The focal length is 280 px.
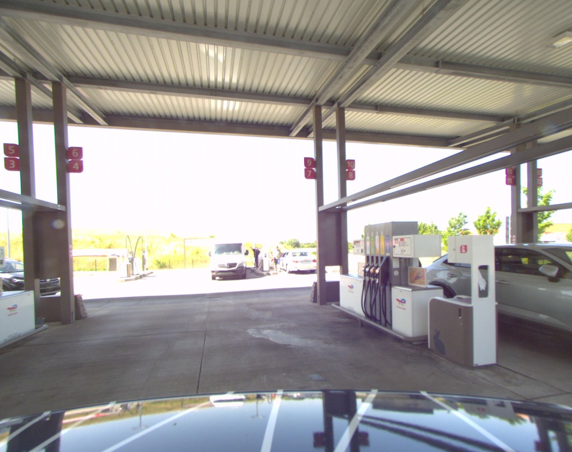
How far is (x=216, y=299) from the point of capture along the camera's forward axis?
31.9 feet

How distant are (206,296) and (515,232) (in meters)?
11.1

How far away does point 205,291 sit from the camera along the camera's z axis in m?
11.9

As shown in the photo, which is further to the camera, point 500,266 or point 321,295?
point 321,295

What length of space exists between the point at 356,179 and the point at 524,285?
4638 millimetres

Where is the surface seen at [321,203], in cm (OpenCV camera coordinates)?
(95, -60, 778)

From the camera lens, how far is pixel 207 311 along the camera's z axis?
7.81 meters

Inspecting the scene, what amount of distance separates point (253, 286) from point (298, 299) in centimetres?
405

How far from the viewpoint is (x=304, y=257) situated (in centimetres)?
1700

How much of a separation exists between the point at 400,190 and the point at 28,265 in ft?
25.6

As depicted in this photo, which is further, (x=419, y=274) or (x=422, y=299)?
(x=419, y=274)

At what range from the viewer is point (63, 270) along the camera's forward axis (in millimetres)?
6161

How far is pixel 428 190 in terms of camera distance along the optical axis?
15.1 ft

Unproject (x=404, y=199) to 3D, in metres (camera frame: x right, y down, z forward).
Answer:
(2.17, -0.46, 5.22)

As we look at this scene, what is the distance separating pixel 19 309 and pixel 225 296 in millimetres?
6200

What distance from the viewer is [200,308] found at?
8.32 metres

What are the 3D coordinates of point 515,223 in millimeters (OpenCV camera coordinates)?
(7585, -62, 9424)

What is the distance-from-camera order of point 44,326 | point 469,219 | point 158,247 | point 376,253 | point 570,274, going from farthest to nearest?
point 158,247 → point 469,219 → point 44,326 → point 376,253 → point 570,274

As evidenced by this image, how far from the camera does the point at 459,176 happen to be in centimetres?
342

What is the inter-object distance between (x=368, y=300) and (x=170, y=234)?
193 feet

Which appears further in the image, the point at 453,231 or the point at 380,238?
the point at 453,231

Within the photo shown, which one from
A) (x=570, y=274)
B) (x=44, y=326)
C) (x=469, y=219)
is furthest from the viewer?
(x=469, y=219)

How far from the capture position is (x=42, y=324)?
6304 millimetres
